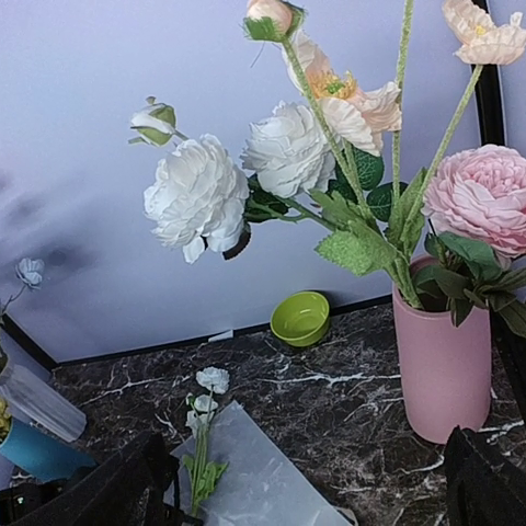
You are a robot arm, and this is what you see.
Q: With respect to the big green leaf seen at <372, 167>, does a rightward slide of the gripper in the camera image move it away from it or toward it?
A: toward it
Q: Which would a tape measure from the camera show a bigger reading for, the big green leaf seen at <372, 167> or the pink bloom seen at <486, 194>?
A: the big green leaf
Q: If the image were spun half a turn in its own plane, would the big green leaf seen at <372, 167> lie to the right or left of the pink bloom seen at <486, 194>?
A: right
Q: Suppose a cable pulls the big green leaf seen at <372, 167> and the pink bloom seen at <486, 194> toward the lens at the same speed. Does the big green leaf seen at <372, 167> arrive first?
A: no
